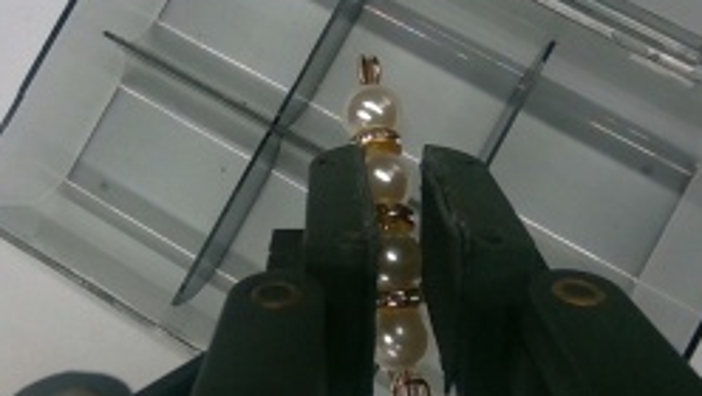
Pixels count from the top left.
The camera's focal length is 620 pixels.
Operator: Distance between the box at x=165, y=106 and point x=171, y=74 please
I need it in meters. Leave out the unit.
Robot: 0.011
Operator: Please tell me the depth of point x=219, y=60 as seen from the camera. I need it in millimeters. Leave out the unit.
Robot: 200
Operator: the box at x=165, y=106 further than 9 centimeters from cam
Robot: yes
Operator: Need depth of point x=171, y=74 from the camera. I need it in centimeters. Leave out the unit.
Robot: 19.6
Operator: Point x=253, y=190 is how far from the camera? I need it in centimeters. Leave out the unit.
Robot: 19.3
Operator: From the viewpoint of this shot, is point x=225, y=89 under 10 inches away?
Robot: yes
